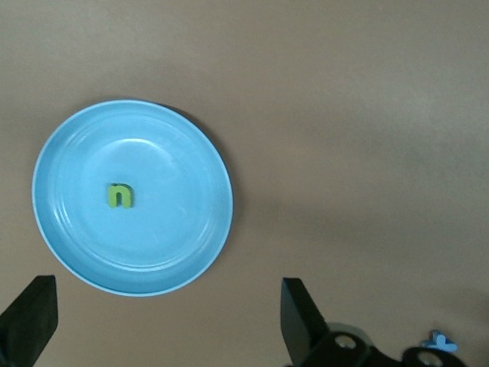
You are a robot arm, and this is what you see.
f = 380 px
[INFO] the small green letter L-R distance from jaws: Left by 6.3 cm.
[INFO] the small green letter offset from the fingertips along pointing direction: 22.7 cm.
